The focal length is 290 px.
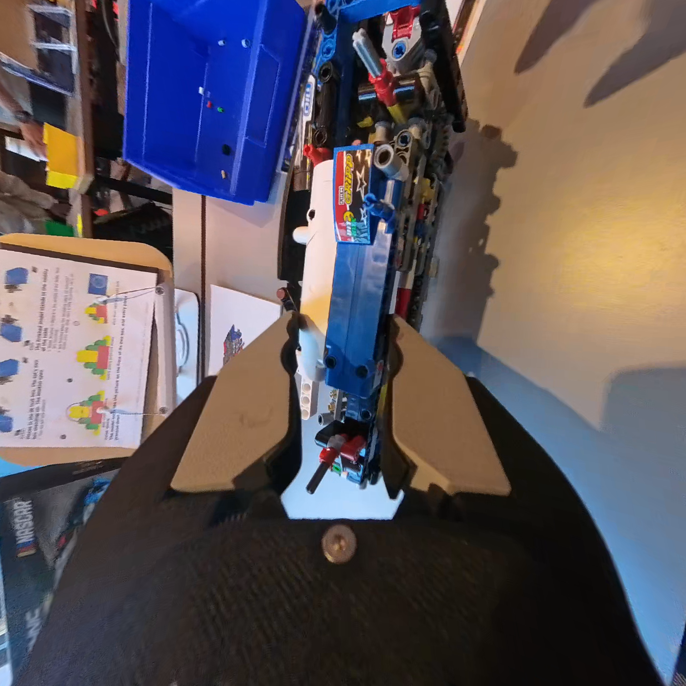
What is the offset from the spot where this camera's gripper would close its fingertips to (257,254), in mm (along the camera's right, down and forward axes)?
(-114, -104, 234)

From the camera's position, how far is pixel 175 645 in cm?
4.0

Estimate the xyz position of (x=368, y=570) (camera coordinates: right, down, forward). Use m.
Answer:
(0.004, 0.037, 0.047)

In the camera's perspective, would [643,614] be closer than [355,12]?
No

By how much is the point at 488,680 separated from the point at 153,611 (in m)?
0.047

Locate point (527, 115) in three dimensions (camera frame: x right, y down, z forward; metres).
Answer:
(0.109, -0.135, 0.171)

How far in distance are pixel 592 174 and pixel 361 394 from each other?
16.9 centimetres

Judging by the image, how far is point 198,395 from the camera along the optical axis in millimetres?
85

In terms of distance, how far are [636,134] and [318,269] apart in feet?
0.555

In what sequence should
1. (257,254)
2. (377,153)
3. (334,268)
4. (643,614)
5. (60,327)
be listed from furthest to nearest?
(60,327), (257,254), (643,614), (334,268), (377,153)

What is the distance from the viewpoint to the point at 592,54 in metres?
0.150

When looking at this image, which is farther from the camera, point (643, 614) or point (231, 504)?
point (643, 614)

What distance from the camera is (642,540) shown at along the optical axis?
0.478 ft

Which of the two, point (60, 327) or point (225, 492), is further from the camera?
point (60, 327)

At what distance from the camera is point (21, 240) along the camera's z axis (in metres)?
0.412

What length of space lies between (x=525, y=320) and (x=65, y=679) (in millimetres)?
212

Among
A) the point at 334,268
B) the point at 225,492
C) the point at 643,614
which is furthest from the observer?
the point at 643,614

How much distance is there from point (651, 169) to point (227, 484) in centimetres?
22.0

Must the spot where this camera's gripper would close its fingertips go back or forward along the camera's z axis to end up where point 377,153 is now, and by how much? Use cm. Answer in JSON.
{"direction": "back", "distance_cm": 5.0}

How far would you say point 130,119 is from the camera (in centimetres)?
43.8

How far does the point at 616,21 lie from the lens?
0.143m

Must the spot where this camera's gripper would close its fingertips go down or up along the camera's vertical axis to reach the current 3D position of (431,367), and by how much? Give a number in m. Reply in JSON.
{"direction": "down", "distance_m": 0.023}

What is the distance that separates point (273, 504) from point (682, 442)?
190mm

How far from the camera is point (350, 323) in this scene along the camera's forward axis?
12.4 centimetres

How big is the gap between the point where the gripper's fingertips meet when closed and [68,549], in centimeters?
65.7

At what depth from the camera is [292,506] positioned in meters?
0.357

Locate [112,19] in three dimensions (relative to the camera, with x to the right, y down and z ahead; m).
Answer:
(-0.761, -1.067, 0.949)
